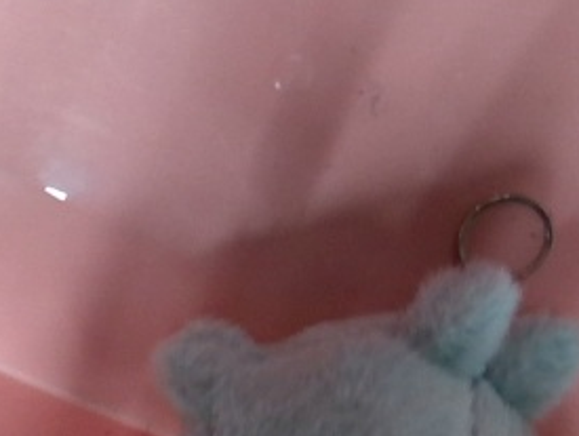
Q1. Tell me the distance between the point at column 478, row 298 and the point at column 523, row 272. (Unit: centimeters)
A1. Around 3.8cm.

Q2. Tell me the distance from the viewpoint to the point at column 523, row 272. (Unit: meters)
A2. Around 0.209m.

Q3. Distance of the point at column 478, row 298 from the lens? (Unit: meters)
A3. Around 0.177m.

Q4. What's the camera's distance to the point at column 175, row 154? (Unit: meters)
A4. Around 0.196m.

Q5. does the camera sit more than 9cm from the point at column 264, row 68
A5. Yes.

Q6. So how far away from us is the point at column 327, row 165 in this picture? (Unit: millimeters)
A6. Around 196mm.

